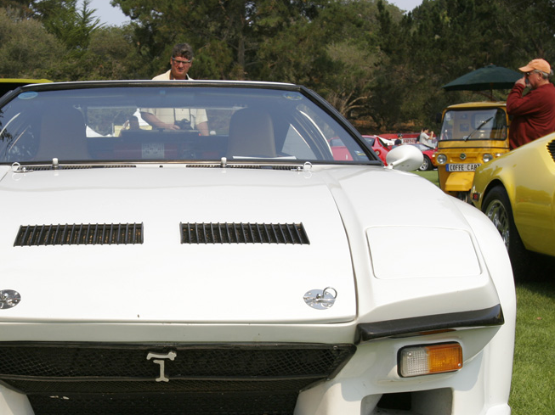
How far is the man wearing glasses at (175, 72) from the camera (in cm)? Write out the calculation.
Endpoints: (175, 44), (175, 130)
Real size ≈ 36.3 cm
Apparent size = 130 - 44 = 86 px
Focal length ≈ 770 px
Distance = focal length * real size / apparent size = 770 * 36.3 / 86 = 325.0 cm
